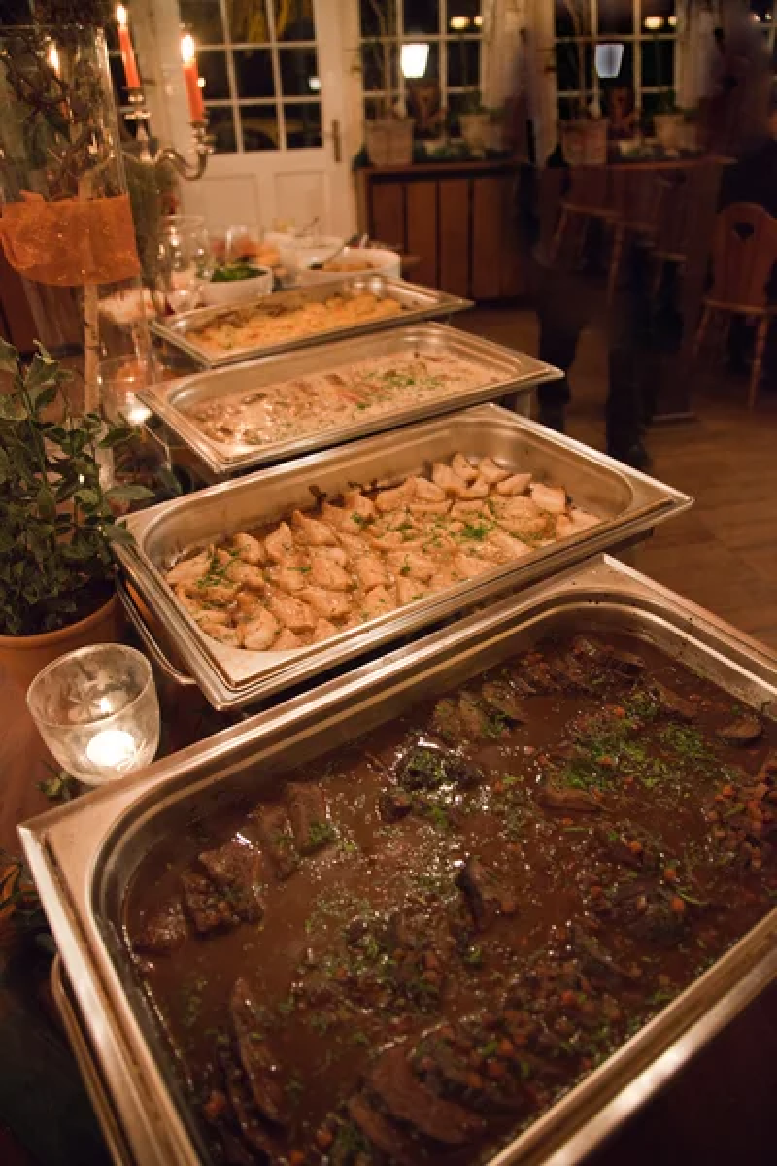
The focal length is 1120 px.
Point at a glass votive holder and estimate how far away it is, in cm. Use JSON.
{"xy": [98, 712], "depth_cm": 82.3}
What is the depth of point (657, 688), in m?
0.85
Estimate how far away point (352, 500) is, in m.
1.08
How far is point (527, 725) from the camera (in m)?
0.84
